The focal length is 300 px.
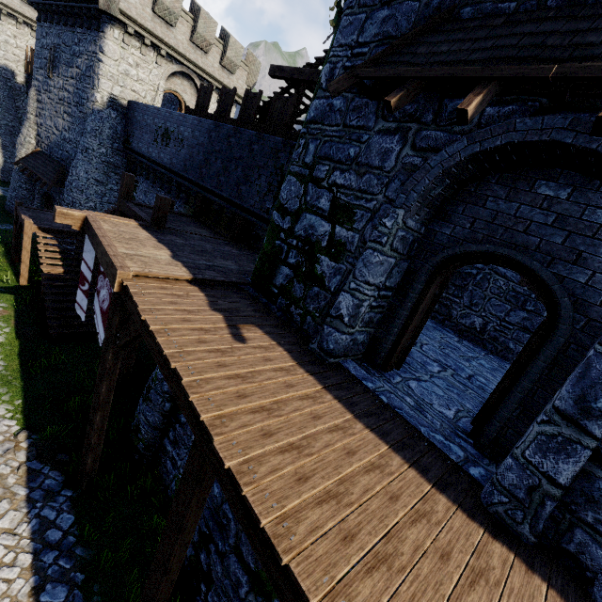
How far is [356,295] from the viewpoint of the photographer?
206 inches

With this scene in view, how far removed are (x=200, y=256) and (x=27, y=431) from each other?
6.60 metres

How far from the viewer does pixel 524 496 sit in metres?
3.49

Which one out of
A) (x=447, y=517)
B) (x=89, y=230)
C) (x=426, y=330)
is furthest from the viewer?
(x=426, y=330)

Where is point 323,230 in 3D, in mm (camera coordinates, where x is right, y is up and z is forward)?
(448, 1420, 6098)

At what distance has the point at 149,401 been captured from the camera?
8.45m

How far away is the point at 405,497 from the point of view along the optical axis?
3389mm

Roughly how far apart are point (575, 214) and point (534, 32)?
2275 millimetres

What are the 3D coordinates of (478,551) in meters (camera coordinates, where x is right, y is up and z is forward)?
(1.82, -2.57, 3.09)

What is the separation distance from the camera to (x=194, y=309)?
5.59 metres

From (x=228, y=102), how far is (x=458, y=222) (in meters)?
12.8

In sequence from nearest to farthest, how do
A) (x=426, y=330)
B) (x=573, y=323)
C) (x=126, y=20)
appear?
(x=573, y=323)
(x=426, y=330)
(x=126, y=20)

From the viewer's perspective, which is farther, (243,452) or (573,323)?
(573,323)

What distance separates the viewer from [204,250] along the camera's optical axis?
900 centimetres

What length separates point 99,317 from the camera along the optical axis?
816cm

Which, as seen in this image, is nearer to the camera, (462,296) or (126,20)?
(462,296)

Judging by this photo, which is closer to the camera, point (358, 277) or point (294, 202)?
point (358, 277)

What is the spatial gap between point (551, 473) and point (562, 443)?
371 millimetres

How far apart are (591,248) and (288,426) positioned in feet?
15.0

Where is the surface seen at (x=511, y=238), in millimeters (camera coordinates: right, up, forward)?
(3176, 945, 4547)

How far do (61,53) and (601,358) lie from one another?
29214 mm

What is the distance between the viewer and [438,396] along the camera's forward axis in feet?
19.4

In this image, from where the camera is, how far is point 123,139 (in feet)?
62.0
